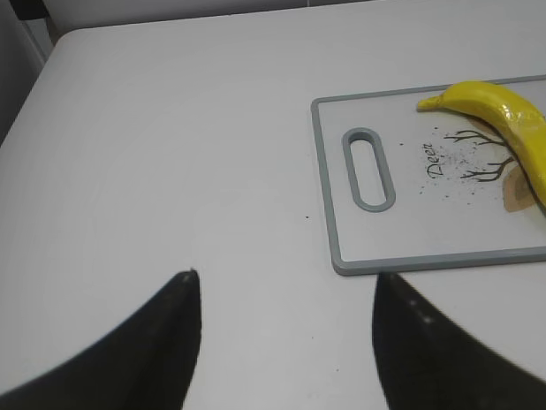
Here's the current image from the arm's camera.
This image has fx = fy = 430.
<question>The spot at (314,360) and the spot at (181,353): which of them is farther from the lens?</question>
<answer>The spot at (314,360).</answer>
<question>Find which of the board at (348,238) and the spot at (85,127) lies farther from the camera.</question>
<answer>The spot at (85,127).</answer>
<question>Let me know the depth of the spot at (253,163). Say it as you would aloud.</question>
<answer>Four hundred sixty-two millimetres.</answer>
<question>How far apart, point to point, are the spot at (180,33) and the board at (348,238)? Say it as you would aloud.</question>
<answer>Four hundred twenty-five millimetres.</answer>
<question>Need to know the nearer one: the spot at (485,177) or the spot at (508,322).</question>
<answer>The spot at (508,322).</answer>
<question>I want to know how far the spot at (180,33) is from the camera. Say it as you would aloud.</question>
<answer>Six hundred thirty-three millimetres.</answer>
